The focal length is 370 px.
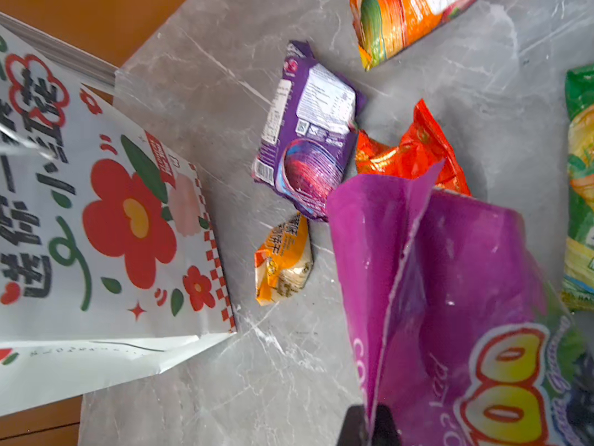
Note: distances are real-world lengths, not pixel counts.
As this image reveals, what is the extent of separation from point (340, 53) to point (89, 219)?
0.268 m

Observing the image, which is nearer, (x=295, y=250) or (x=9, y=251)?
(x=9, y=251)

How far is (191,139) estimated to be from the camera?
57.7 centimetres

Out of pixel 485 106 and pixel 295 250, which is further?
pixel 295 250

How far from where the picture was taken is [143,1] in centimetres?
71.3

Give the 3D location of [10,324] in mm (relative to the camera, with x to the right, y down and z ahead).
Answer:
(-148, 50, 233)

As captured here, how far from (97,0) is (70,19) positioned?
3.13 inches

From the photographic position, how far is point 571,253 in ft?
0.618

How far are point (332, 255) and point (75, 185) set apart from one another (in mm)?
202

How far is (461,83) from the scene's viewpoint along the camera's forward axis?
0.921ft

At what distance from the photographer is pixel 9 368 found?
289mm

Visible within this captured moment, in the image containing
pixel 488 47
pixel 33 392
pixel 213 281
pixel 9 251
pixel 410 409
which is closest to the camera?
pixel 410 409

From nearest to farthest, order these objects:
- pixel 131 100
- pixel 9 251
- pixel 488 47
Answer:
pixel 9 251
pixel 488 47
pixel 131 100

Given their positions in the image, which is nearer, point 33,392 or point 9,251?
point 9,251

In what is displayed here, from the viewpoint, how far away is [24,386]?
12.22 inches

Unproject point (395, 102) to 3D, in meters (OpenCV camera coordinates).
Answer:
(0.091, -0.103, 0.326)

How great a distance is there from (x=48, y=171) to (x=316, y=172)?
0.191m

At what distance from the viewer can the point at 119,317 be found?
29.4 cm

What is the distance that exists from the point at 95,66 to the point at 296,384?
783mm

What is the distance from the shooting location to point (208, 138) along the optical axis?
0.547 metres

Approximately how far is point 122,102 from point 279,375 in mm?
636

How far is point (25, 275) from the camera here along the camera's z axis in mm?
247

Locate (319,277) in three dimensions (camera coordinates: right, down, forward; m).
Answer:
(0.024, 0.048, 0.358)
